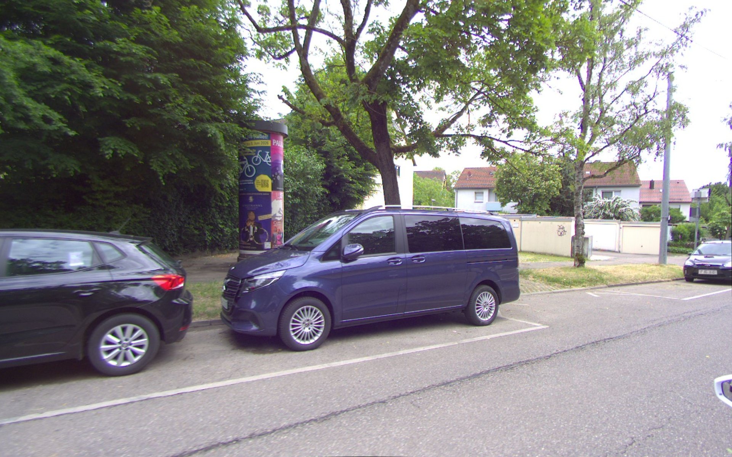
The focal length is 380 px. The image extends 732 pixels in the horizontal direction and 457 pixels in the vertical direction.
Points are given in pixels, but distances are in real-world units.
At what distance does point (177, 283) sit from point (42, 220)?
273 inches

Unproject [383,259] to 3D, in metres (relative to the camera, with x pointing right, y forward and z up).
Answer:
(0.21, 5.37, -0.38)

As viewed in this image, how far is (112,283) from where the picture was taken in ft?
12.6

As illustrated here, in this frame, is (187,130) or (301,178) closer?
(187,130)

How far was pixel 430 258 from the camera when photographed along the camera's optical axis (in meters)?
5.78

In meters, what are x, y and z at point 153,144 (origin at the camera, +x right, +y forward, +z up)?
(-5.07, 8.84, 1.95)

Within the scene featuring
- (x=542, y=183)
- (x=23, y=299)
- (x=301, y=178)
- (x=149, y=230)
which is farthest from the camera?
(x=542, y=183)

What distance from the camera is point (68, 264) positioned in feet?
12.3

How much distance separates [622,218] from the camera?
30.1m

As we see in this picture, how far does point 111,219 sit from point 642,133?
54.5 ft

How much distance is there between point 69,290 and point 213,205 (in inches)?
394

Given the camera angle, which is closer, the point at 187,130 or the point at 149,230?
the point at 187,130

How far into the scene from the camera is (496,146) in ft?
39.6

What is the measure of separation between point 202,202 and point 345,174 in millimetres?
8555

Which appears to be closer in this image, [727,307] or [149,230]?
[727,307]

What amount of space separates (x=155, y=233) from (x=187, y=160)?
296cm

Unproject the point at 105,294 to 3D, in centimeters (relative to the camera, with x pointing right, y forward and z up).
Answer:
(-269, 383, -63)

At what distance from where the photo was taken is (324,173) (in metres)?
20.6

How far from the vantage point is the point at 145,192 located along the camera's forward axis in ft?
33.6

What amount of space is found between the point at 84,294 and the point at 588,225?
115ft

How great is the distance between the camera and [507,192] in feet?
135

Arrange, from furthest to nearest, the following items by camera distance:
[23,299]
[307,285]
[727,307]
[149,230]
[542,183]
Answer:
[542,183]
[149,230]
[727,307]
[307,285]
[23,299]

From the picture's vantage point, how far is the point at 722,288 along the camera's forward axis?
11711 mm
